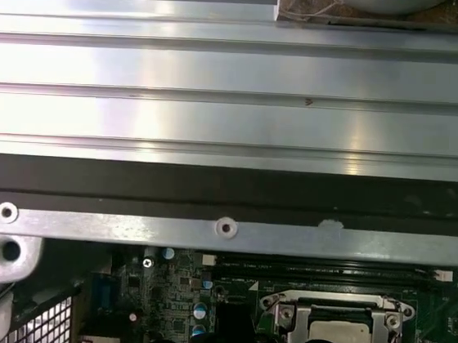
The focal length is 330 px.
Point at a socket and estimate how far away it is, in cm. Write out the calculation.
Pixel: (340, 327)
Edges: (267, 311), (401, 333)
Apparent size = sqrt((401 - 267)^2 + (333 - 311)^2) = 136 px
Real size: about 8.8 cm
Depth = focal length * real size / apparent size = 330 * 8.8 / 136 = 21.4 cm
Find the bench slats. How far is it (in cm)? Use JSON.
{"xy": [213, 74], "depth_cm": 25.0}
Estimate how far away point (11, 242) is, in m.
0.077
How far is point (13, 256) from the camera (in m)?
0.077
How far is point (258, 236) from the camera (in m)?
0.072
